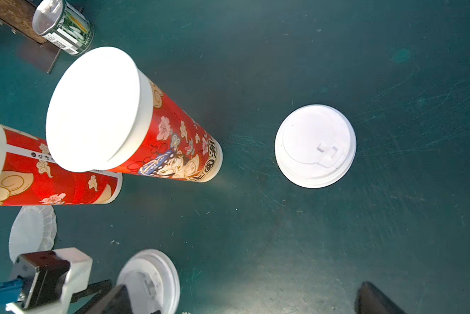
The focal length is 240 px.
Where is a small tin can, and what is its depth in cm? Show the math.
Pixel: (59, 22)
Edges: (50, 41), (77, 10)
Apparent span = √((77 - 50)² + (41 - 10)²) = 41 px
Actual span ≈ 7.0 cm
Depth = focal length · actual span / apparent span = 240 · 7.0 / 41 = 41.0 cm
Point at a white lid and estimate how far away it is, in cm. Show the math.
Pixel: (314, 136)
Edges: (315, 104), (315, 187)
Apparent span = 187 - 104 = 83 px
Actual span ≈ 8.9 cm
Depth = focal length · actual span / apparent span = 240 · 8.9 / 83 = 25.7 cm
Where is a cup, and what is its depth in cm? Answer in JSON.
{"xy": [118, 127], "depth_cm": 16.3}
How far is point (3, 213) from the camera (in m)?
0.449
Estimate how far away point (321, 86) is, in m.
0.298
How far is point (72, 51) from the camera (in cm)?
46.0
